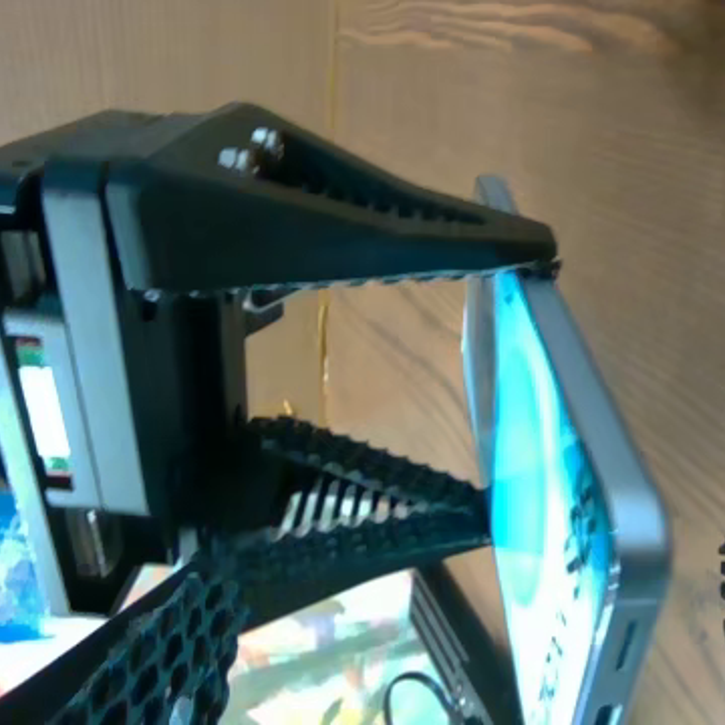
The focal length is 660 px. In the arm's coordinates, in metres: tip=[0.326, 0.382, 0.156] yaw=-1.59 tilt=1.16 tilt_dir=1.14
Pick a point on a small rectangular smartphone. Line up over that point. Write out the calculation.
Small rectangular smartphone: at (576, 506)
Where the gripper would land: (556, 580)
Error right in the image ≈ 0.012 m
Error up in the image ≈ 0.016 m
Image right, in the arm's axes = (cos(yaw), sin(yaw)) = (cos(-1.59), sin(-1.59)) = (-0.019, -1.000)
Image up, in the arm's axes = (-sin(yaw), cos(yaw)) = (1.000, -0.019)
Move = error right · image right + error up · image up = 0.012 · (-0.019, -1.000) + 0.016 · (1.000, -0.019) = (0.016, -0.012) m
Goal = tip + move = (0.326, 0.382) + (0.016, -0.012) = (0.342, 0.370) m
Distance to move = √(0.016² + (-0.012)²) = 0.02000 m
Lined up to begin with (within 0.02 m)? 0.02000 ≥ 0.02, so no
